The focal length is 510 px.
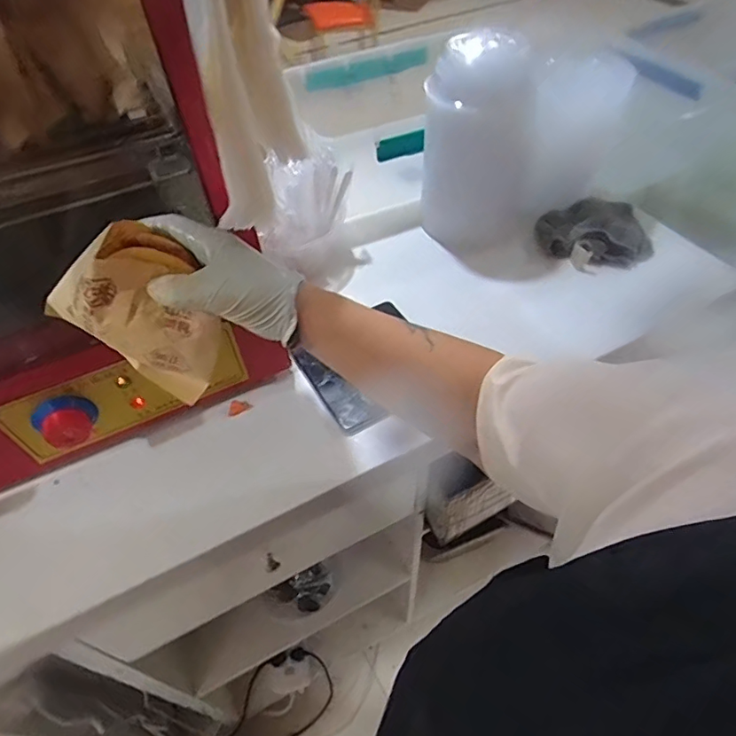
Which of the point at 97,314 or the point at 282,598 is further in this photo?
the point at 282,598

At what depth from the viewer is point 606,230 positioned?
0.671 metres

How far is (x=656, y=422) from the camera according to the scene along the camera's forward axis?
0.339 meters

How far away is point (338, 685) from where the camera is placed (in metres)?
1.163

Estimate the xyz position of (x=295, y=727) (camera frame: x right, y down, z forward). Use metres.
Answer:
(-0.162, 0.807, 1.141)

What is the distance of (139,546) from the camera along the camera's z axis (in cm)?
53.3

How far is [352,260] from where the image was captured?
0.721 m

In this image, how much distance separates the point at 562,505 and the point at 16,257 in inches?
23.74

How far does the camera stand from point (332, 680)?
3.810 ft

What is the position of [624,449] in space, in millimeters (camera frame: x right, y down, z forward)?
(179, 57, 354)

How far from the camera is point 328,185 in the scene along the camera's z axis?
0.704 m

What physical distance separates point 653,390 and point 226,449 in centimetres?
42.6

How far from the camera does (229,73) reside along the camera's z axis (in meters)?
0.318

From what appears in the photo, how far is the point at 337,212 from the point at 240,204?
38.8 centimetres

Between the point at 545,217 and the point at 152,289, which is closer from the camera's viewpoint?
the point at 152,289

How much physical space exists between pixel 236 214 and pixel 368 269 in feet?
1.183

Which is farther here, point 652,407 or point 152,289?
point 152,289

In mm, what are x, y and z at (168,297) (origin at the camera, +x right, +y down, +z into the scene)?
(-146, -52, 373)

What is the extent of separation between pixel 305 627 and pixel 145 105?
0.897 metres

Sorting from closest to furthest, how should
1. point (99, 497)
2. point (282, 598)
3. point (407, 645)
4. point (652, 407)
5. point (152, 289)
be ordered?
point (652, 407) → point (152, 289) → point (99, 497) → point (282, 598) → point (407, 645)

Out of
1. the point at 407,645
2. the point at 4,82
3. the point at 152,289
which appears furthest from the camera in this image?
the point at 407,645

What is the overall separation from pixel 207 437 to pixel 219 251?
9.93 inches

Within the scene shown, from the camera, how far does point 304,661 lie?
115.2 cm
